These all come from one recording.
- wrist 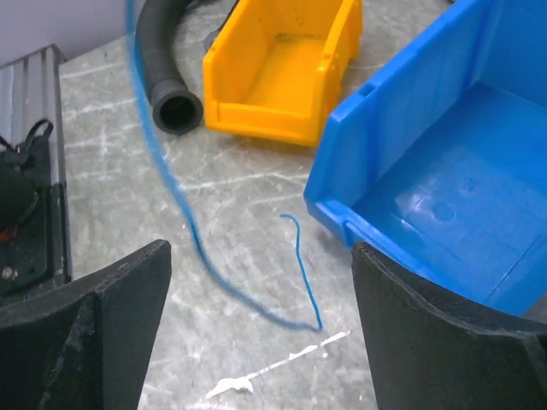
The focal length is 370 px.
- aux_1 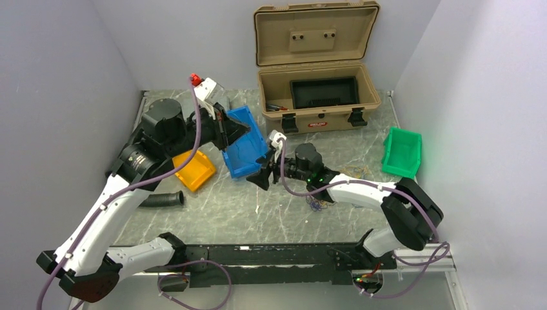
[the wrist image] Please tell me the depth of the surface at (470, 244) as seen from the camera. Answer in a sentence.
The depth at the surface at (470, 244) is 28.9 cm.

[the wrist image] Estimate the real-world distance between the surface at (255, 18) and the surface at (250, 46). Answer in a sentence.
A string stretched from the surface at (255, 18) to the surface at (250, 46) would measure 3.0 cm.

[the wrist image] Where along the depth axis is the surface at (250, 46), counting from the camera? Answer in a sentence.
Measured from the camera, the surface at (250, 46) is 40.5 cm away.

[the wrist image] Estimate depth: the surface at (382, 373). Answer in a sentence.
The camera is separated from the surface at (382, 373) by 10.8 cm.

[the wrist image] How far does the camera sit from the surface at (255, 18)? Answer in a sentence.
The distance from the camera to the surface at (255, 18) is 40.2 cm.

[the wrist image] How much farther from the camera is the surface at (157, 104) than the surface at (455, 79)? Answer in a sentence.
Behind the surface at (455, 79), at a greater camera distance, sits the surface at (157, 104), by 5.4 cm.

